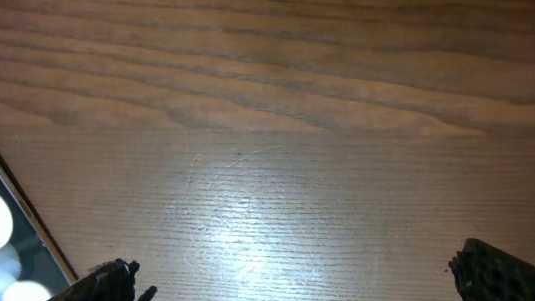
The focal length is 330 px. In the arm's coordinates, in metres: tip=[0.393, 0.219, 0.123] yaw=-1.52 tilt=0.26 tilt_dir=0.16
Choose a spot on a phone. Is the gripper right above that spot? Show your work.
Phone: pixel (20, 273)
Spot straight below the gripper: (289, 180)
Error right in the picture ≈ -0.198 m
Error up in the picture ≈ -0.071 m
Picture right, in the arm's axes = (cos(yaw), sin(yaw)) = (cos(-1.52), sin(-1.52)) = (0.051, -0.999)
Picture up, in the arm's axes = (-sin(yaw), cos(yaw)) = (0.999, 0.051)
Move = error right * picture right + error up * picture up = -0.198 * (0.051, -0.999) + (-0.071) * (0.999, 0.051) = (-0.081, 0.194) m
New position = tip + move = (0.393, 0.219) + (-0.081, 0.194) = (0.312, 0.413) m
Length of the move = sqrt((-0.081)^2 + 0.194^2) = 0.210 m
Lined up (within 0.02 m)? 0.210 >= 0.02, so no
